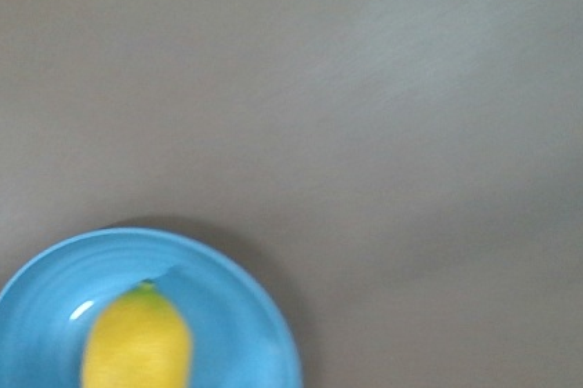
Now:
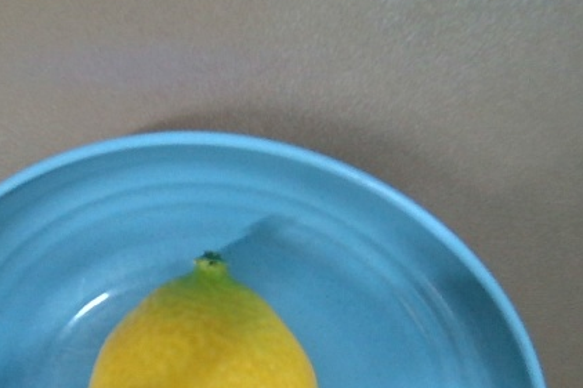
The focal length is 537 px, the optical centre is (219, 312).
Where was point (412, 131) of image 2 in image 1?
[242, 229]
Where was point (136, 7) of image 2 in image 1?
[119, 166]
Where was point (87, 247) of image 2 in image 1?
[89, 273]
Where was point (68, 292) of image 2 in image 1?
[78, 294]
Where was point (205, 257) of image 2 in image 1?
[145, 280]
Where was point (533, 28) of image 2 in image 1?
[292, 189]
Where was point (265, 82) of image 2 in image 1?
[177, 203]
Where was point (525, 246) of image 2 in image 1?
[296, 284]
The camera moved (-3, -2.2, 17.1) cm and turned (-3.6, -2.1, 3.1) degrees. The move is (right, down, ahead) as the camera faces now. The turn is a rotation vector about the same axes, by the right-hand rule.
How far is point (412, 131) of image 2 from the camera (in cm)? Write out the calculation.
Match in image 1: (242, 229)
Lens distortion: small
Corrected for the turn = (242, 229) rotated by (3.6, 2.1, -3.1) degrees = (257, 192)
Parallax in x = 257 − 412 = -155 px
Pixels from centre = 257 − 219 = 38 px
Depth = (focal length × move right − pixels from centre × move ahead) ÷ parallax = (537 × (-3) − 38 × 17.1) ÷ (-155) = (-1611 − 649.8) ÷ (-155) = -2260.8 ÷ (-155) = 14.6 cm
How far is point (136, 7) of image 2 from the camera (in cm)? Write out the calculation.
Match in image 1: (119, 166)
Lens distortion: small
Corrected for the turn = (119, 166) rotated by (3.6, 2.1, -3.1) degrees = (129, 135)
Parallax in y = 135 − 7 = 128 px
Pixels from centre = 135 − 312 = -177 px
Depth = (focal length × move down − pixels from centre × move ahead) ÷ parallax = (537 × (-2.2) − (-177) × 17.1) ÷ 128 = (-1181.4 − (-3026.7)) ÷ 128 = 1845.3 ÷ 128 = 14.4 cm
